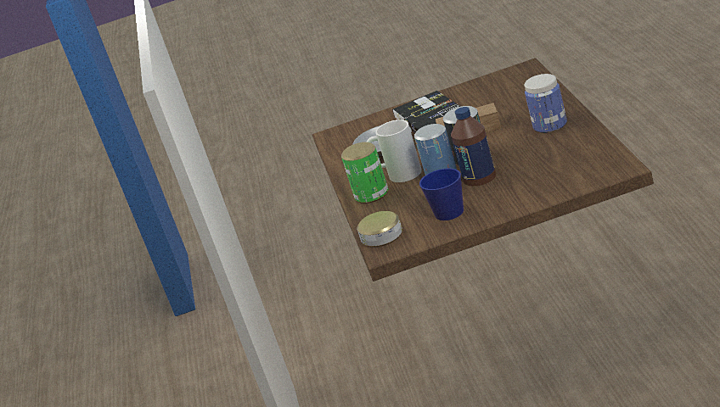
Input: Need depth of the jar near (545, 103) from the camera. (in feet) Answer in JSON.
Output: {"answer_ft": 8.6}
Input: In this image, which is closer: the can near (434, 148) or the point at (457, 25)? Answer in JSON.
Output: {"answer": "can near (434, 148)"}
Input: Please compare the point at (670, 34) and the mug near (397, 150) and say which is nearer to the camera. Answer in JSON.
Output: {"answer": "mug near (397, 150)"}
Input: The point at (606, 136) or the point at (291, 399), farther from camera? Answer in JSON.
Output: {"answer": "point at (291, 399)"}
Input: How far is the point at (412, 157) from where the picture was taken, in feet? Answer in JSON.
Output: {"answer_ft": 8.7}
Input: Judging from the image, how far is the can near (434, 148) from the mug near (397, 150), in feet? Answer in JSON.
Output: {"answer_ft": 0.4}
